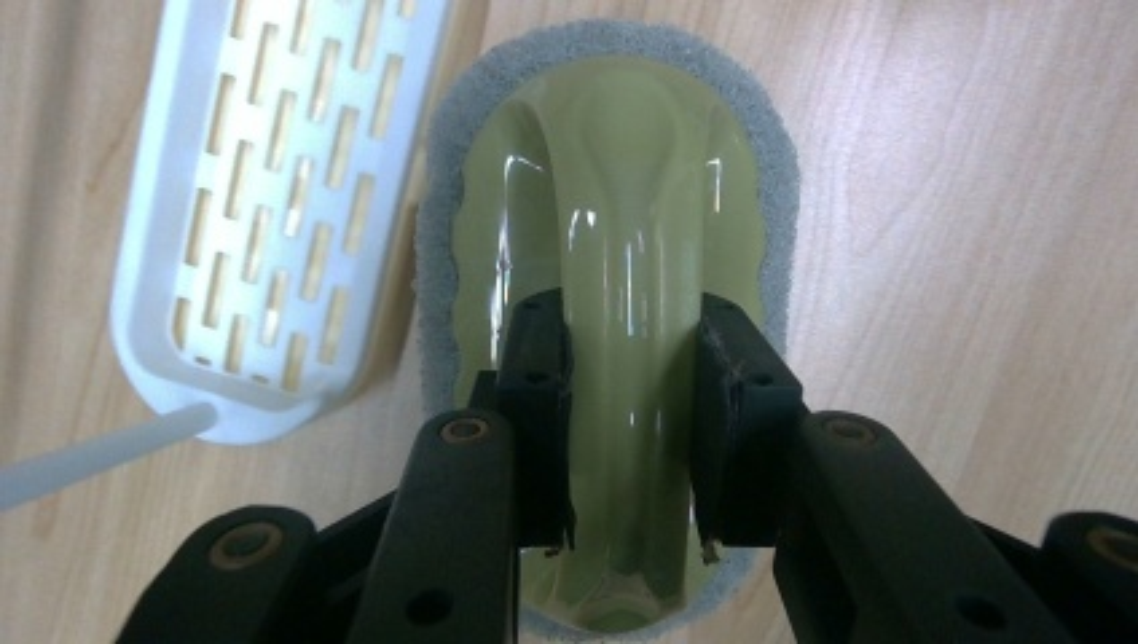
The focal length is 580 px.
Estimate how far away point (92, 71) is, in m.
0.173
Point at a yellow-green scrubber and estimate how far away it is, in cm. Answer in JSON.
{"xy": [632, 202], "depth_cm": 9.0}
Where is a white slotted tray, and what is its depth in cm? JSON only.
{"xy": [269, 213], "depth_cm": 16.1}
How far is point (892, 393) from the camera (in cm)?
16.3
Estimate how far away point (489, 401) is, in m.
0.085
